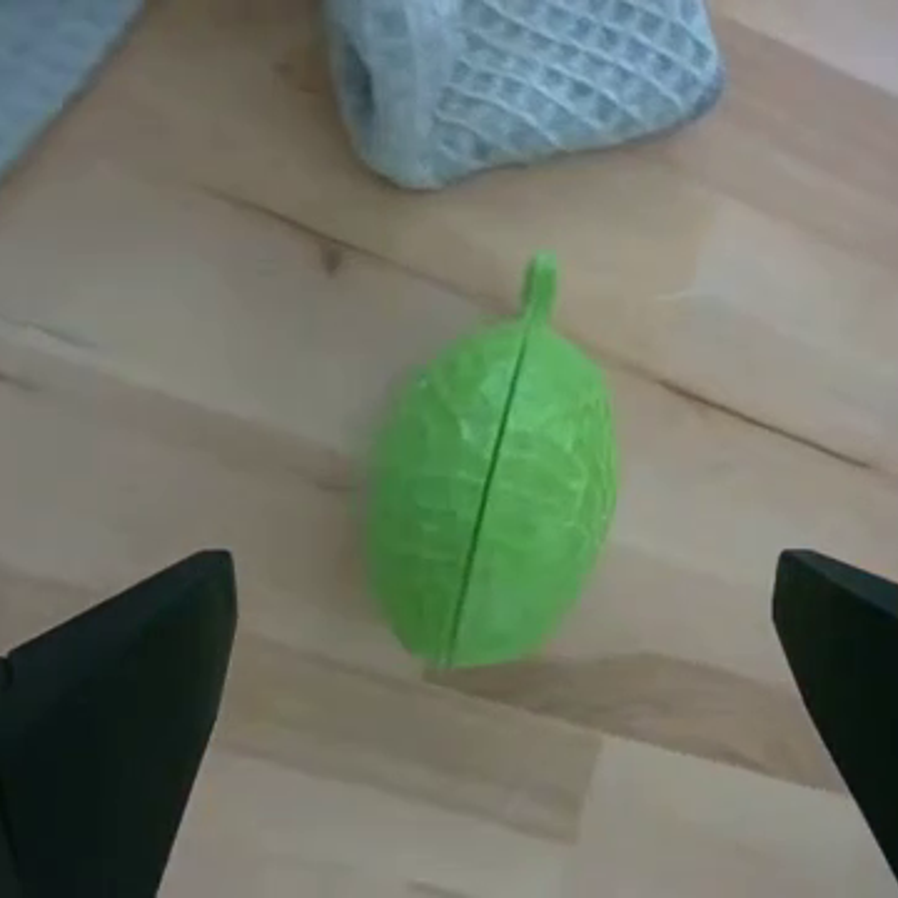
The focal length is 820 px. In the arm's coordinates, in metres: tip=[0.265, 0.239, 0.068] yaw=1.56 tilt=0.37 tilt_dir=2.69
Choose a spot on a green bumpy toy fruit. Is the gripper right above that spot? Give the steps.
Green bumpy toy fruit: at (492, 500)
Going straight down, the gripper lands at: (481, 548)
Offset right in the picture ≈ 0.002 m
Offset up in the picture ≈ 0.008 m
Picture right, in the arm's axes = (cos(yaw), sin(yaw)) = (cos(1.56), sin(1.56)) = (0.011, 1.000)
Picture up, in the arm's axes = (-sin(yaw), cos(yaw)) = (-1.000, 0.011)
Move = offset right * picture right + offset up * picture up = 0.002 * (0.011, 1.000) + 0.008 * (-1.000, 0.011) = (-0.008, 0.002) m
Goal = tip + move = (0.265, 0.239) + (-0.008, 0.002) = (0.257, 0.241) m
Length of the move = sqrt((-0.008)^2 + 0.002^2) = 0.008 m
Lined up (within 0.02 m)? 0.008 < 0.02, so yes
